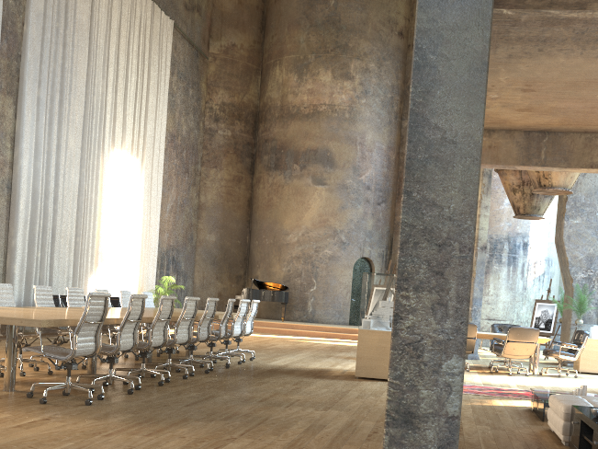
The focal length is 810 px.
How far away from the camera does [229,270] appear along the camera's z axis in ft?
91.4

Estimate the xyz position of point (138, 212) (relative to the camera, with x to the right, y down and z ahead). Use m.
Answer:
(-4.29, -0.28, 21.86)

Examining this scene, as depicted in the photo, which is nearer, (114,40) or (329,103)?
(114,40)

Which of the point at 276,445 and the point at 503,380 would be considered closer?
the point at 276,445

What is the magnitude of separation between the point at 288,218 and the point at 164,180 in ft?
14.9

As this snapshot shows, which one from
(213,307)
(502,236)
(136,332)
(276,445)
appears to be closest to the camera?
(276,445)

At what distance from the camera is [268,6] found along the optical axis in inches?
1135

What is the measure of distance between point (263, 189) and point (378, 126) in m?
4.38

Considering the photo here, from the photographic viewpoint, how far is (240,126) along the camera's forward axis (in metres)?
28.3

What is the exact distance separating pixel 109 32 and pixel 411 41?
12.1 metres

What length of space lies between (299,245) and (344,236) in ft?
4.81

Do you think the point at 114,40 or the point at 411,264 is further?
the point at 114,40

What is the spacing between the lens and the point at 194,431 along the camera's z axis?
20.4 feet

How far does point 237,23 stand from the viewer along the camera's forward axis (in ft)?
93.2

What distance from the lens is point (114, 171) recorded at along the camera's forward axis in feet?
66.5

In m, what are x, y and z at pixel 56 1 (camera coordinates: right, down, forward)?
(-4.94, -4.48, 17.29)

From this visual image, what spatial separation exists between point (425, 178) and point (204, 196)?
2304 cm

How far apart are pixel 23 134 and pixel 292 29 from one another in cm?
1338

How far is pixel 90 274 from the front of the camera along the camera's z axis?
62.4ft

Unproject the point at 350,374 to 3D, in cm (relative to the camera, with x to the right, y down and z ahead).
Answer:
(79, 228, 1221)

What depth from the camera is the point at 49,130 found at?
672 inches

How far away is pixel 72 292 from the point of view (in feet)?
36.5

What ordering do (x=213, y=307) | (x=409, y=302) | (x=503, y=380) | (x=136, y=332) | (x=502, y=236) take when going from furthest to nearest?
(x=502, y=236), (x=503, y=380), (x=213, y=307), (x=136, y=332), (x=409, y=302)
